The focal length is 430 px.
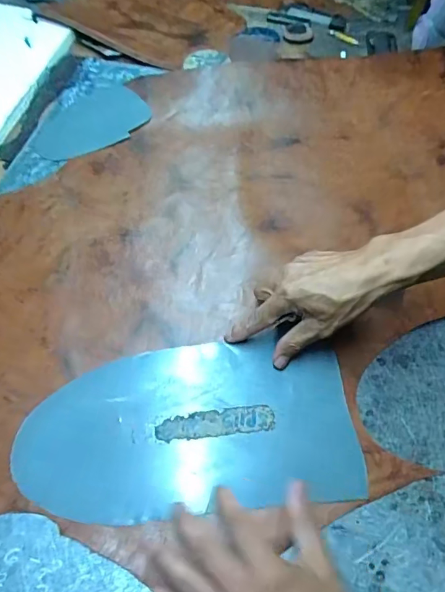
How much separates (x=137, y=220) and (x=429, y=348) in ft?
1.18

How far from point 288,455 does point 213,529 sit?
0.308 feet

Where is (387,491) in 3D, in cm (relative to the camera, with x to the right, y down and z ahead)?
(14.5, 17.3, 37.2)

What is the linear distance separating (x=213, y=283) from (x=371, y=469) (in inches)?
9.54

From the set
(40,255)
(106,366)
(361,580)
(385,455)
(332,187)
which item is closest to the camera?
(361,580)

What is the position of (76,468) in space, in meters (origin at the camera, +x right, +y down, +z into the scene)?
(-0.127, 0.150, 0.371)

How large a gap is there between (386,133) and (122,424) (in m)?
0.52

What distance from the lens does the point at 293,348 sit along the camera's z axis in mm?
408

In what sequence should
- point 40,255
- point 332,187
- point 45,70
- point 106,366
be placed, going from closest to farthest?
point 106,366
point 40,255
point 332,187
point 45,70

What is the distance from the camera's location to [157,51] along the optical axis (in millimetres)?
694

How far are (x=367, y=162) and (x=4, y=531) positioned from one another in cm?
57.3

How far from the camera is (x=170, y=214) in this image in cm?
52.1

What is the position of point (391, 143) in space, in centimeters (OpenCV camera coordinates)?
(23.4, -21.1, 58.8)

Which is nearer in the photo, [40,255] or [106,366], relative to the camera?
[106,366]

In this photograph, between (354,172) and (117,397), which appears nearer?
(117,397)

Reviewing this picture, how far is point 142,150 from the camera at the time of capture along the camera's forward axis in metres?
0.58

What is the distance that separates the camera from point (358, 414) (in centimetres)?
40.6

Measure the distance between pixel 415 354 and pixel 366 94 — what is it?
1.319ft

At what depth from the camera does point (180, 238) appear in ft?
1.66

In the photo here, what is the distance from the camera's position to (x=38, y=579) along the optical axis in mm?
334

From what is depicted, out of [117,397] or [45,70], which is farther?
[45,70]

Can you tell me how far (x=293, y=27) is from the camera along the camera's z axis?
30.43 inches

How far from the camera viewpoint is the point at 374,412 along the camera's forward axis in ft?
1.34
